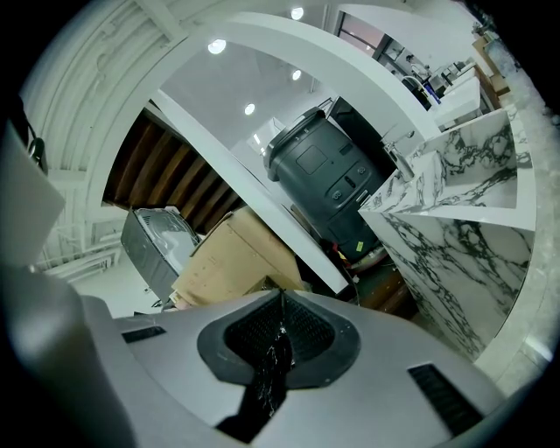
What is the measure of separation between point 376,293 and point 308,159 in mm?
870

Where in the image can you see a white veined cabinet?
(454, 235)

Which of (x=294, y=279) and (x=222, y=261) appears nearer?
(x=222, y=261)

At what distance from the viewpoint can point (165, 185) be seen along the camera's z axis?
4.724 ft

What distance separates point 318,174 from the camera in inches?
28.46

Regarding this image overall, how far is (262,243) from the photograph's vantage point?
55.5 centimetres

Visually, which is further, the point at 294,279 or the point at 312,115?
the point at 312,115

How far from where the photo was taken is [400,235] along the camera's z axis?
288 millimetres

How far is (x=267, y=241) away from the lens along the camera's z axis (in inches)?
24.47

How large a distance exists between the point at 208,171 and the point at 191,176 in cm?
28.4

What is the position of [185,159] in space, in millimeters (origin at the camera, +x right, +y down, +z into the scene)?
(-1279, -875, 1425)

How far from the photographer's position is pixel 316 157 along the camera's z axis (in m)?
0.712

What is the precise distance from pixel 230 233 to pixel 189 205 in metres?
1.988

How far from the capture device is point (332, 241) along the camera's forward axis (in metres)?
0.865

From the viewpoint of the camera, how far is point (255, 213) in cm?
74.9

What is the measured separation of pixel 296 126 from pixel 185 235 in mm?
1348

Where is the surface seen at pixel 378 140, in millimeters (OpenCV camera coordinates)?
(661, -579, 687)

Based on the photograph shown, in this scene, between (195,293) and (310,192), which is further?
(310,192)
